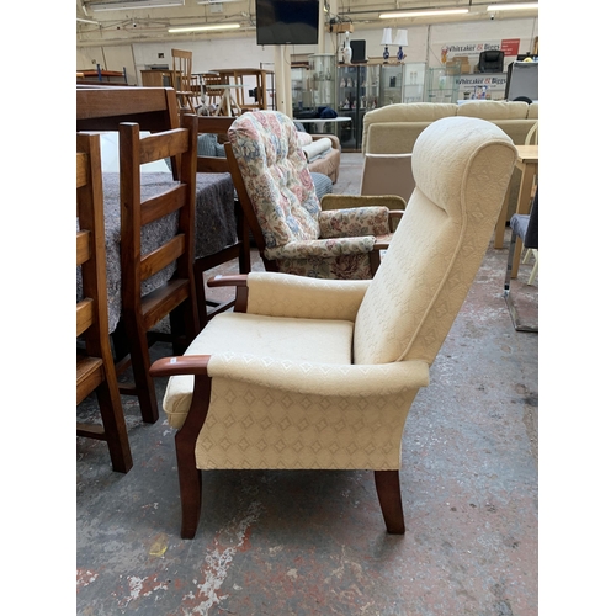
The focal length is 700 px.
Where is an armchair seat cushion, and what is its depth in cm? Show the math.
Location: (259, 348)
Endpoints: (170, 380), (350, 323)
Apparent span = √((350 - 170)² + (380 - 323)²) = 189 px
Real span ≈ 52.3 cm
Distance = focal length × real span / apparent span = 700 × 52.3 / 189 = 193.7 cm
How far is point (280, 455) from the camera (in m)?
1.728
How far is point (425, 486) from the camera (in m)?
1.937
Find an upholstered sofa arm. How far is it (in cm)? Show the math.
Location: (286, 380)
Endpoints: (153, 375), (429, 377)
Apparent span = √((429 - 153)² + (377 - 375)²) = 276 px
Real span ≈ 63.0 cm
Distance = focal length × real span / apparent span = 700 × 63.0 / 276 = 159.8 cm
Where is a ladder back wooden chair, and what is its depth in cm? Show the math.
Location: (96, 308)
Endpoints: (79, 133), (113, 468)
Apparent span = √((113 - 79)² + (468 - 133)²) = 337 px
Real span ≈ 86.1 cm
Distance = focal length × real span / apparent span = 700 × 86.1 / 337 = 178.8 cm
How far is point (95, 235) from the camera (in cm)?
171.2
